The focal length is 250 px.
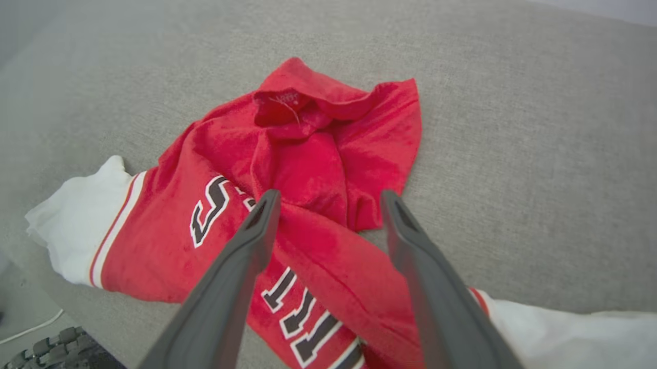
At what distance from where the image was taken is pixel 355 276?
0.123 m

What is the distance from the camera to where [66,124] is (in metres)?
0.269

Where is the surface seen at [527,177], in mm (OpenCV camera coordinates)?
(144, -3, 176)

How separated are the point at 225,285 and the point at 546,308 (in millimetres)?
185

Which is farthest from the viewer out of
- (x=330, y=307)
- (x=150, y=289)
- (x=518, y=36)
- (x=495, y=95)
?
(x=518, y=36)

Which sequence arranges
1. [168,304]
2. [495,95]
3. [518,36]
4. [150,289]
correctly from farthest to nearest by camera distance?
[518,36] > [495,95] > [168,304] > [150,289]

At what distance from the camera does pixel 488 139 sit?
0.192m

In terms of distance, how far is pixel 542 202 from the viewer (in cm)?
16.9

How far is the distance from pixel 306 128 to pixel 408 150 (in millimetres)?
75

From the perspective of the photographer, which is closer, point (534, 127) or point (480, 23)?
point (534, 127)

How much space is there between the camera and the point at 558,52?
8.94 inches

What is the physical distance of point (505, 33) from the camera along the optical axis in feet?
0.803

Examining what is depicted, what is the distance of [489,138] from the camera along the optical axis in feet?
0.630

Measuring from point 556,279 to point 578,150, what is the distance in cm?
10.0

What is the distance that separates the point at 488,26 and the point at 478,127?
5.43 inches

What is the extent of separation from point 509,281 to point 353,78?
20.1 centimetres

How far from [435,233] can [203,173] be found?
0.533 feet

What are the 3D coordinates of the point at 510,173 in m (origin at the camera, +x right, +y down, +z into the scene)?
(0.132, -0.006, 0.179)

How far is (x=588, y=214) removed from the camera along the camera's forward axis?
0.162 metres

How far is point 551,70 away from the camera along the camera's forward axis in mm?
217

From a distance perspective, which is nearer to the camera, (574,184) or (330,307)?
(330,307)

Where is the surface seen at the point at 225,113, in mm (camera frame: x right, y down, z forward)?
(-93, -62, 228)

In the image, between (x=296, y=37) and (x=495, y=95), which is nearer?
(x=495, y=95)
